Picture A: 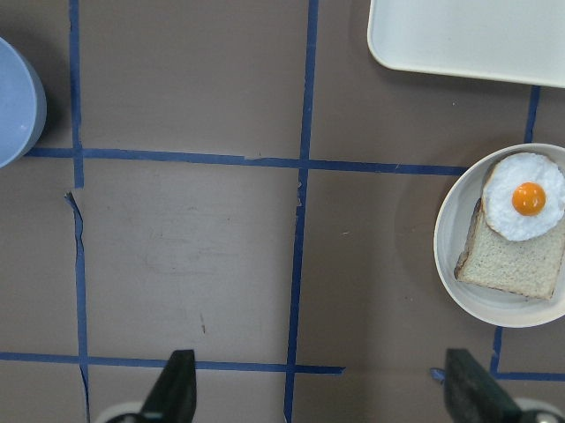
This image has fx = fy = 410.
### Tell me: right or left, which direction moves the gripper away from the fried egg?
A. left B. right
A

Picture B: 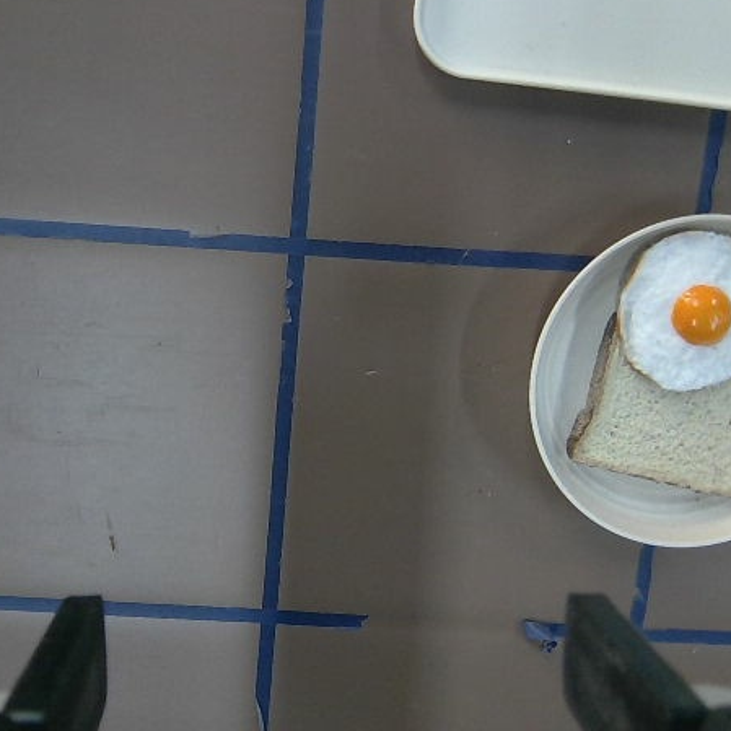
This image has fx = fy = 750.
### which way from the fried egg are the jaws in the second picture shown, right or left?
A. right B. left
B

